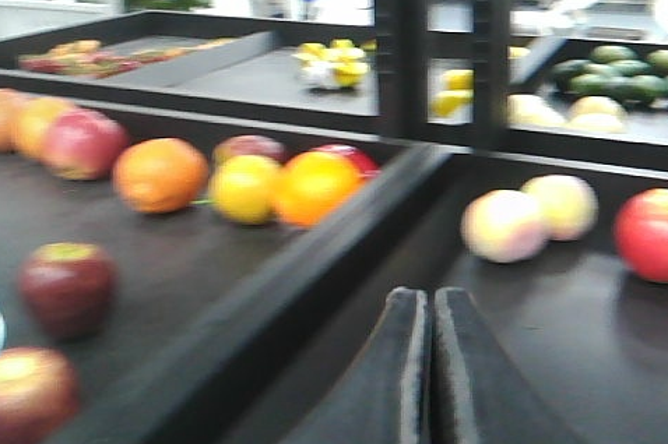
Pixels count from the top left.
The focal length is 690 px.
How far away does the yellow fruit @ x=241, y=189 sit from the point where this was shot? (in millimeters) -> About 783 millimeters.
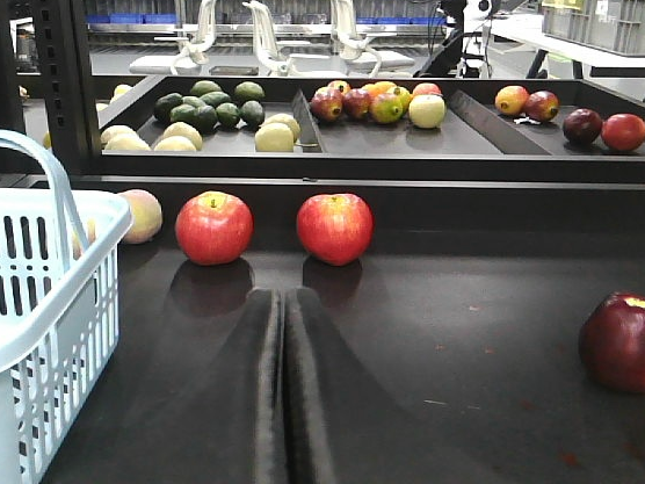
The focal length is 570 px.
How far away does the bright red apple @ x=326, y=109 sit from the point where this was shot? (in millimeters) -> About 1348 millimeters.
